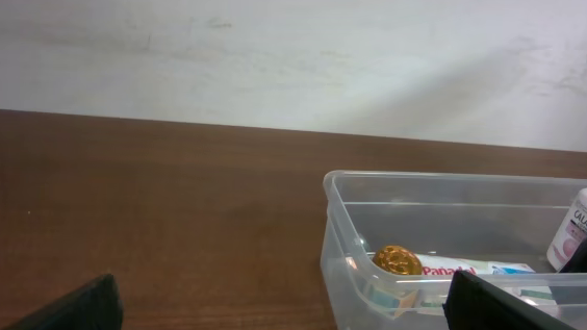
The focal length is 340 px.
Does the end effector need a leftward or rightward shift to align with the container at <471, 217>?

right

Approach-axis distance from fingertips to the container at <471, 217>, please. Use cm. Roughly is fine. Number only.

23

